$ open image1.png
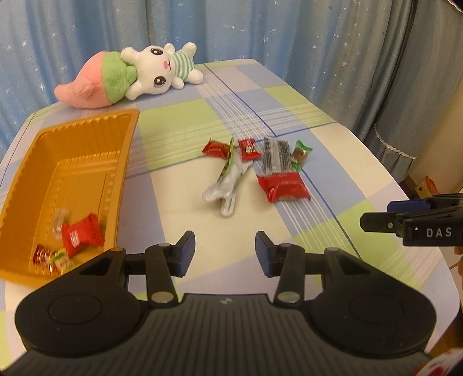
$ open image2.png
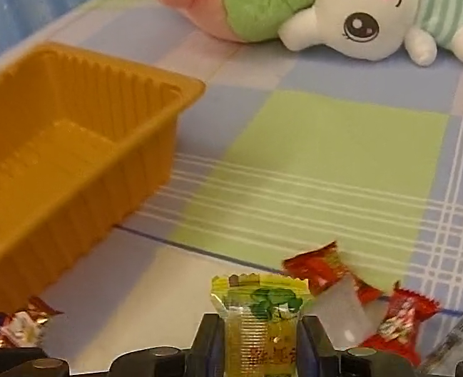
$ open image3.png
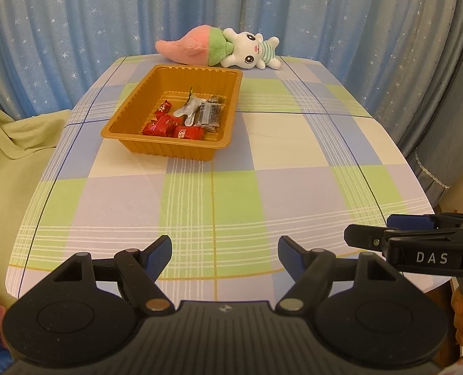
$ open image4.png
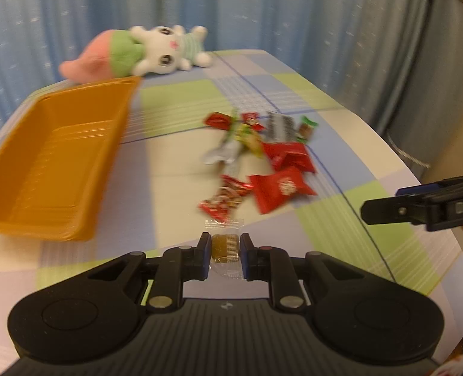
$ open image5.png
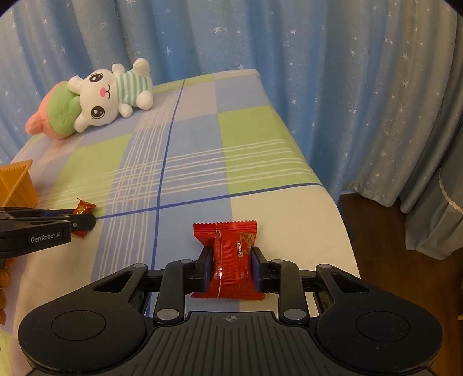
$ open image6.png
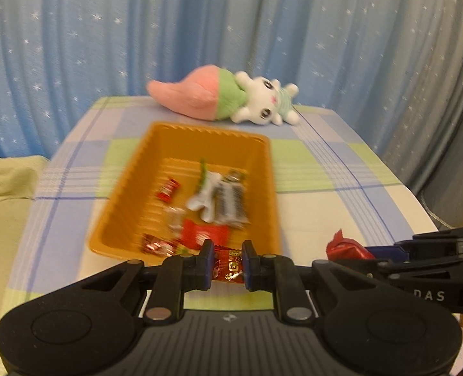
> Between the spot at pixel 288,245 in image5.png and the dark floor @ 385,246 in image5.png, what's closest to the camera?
Of the spot at pixel 288,245 in image5.png and the dark floor @ 385,246 in image5.png, the lower depth value goes to the spot at pixel 288,245 in image5.png.
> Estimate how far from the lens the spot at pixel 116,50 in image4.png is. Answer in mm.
The spot at pixel 116,50 in image4.png sits 355 millimeters from the camera.
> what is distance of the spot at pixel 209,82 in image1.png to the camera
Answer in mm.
Judging by eye, the spot at pixel 209,82 in image1.png is 499 millimeters from the camera.
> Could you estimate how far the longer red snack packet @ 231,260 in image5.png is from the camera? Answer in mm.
Relative to the camera, the longer red snack packet @ 231,260 in image5.png sits at a depth of 127 millimeters.
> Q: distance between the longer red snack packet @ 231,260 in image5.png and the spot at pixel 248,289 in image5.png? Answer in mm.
The longer red snack packet @ 231,260 in image5.png and the spot at pixel 248,289 in image5.png sit about 21 millimeters from each other.
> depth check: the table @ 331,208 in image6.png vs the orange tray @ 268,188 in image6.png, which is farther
Looking at the table @ 331,208 in image6.png and the orange tray @ 268,188 in image6.png, the one further back is the table.
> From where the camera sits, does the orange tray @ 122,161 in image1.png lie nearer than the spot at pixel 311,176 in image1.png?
yep
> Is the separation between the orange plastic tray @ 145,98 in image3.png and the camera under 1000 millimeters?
yep
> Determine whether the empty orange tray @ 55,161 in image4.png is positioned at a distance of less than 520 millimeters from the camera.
yep
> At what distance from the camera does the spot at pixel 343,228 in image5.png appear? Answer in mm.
In camera coordinates, the spot at pixel 343,228 in image5.png has a depth of 172 millimeters.
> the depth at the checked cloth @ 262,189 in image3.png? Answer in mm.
The checked cloth @ 262,189 in image3.png lies at roughly 353 millimeters from the camera.
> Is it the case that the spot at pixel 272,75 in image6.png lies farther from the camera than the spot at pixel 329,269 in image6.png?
yep
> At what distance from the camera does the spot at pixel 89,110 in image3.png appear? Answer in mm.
The camera is separated from the spot at pixel 89,110 in image3.png by 462 millimeters.
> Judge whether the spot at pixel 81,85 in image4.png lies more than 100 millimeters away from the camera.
yep
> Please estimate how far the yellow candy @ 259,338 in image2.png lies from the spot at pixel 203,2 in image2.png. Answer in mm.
The distance of the yellow candy @ 259,338 in image2.png from the spot at pixel 203,2 in image2.png is about 384 millimeters.
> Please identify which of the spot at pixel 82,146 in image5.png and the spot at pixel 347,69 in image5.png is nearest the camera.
Of the spot at pixel 82,146 in image5.png and the spot at pixel 347,69 in image5.png, the lower depth value goes to the spot at pixel 82,146 in image5.png.
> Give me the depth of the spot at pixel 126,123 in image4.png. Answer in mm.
The picture puts the spot at pixel 126,123 in image4.png at a depth of 304 millimeters.
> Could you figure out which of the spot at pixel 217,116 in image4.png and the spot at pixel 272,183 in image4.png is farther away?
Between the spot at pixel 217,116 in image4.png and the spot at pixel 272,183 in image4.png, the one lying at greater depth is the spot at pixel 217,116 in image4.png.
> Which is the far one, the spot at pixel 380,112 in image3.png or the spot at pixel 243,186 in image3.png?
Given the spot at pixel 380,112 in image3.png and the spot at pixel 243,186 in image3.png, the farther one from the lens is the spot at pixel 380,112 in image3.png.
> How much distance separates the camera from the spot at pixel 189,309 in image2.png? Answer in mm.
Along the camera's viewing axis, the spot at pixel 189,309 in image2.png is 285 millimeters out.
